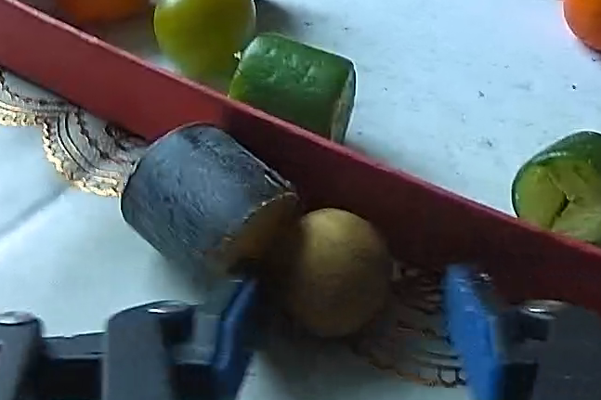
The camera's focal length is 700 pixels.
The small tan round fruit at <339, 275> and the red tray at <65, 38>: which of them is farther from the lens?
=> The red tray is further.
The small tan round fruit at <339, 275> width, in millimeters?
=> Close to 27 mm.
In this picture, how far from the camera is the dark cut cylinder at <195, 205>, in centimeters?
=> Maybe 15.2 cm.
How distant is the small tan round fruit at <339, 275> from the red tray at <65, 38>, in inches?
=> ~4.4 in
